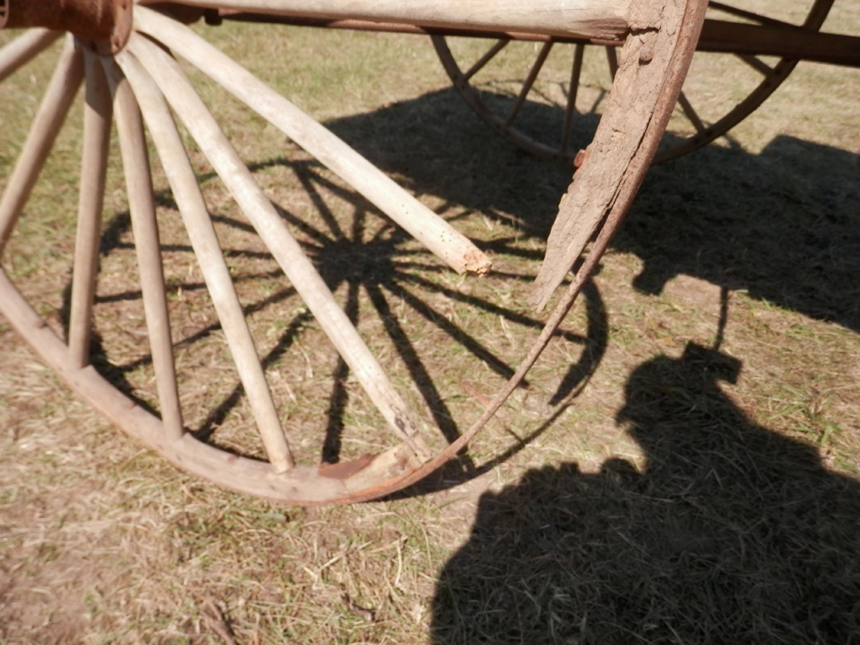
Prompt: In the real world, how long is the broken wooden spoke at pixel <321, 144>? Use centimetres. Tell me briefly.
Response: 42.0 centimeters end to end.

